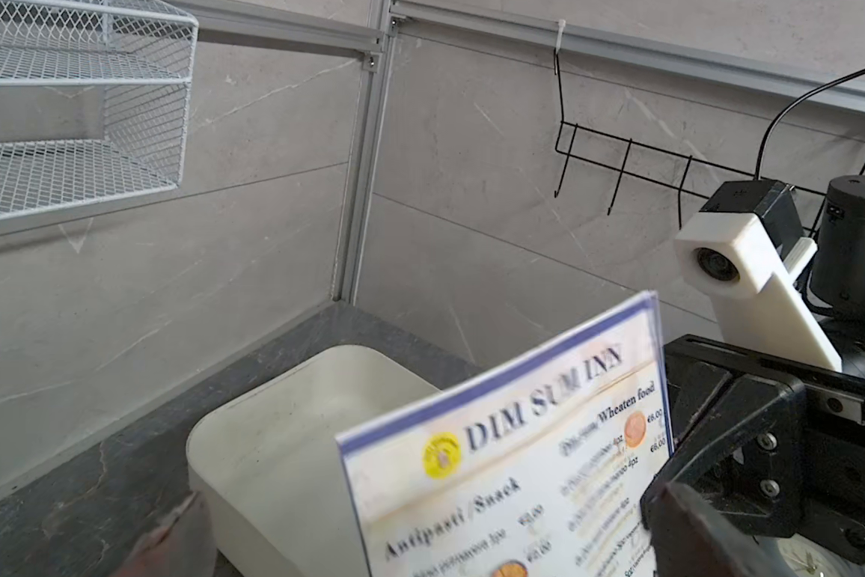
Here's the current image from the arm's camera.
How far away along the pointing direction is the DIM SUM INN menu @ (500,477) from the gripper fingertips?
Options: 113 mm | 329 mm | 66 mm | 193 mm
66 mm
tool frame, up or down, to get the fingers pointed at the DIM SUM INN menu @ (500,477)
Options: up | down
down
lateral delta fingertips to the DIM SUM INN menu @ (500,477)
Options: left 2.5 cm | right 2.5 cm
right 2.5 cm
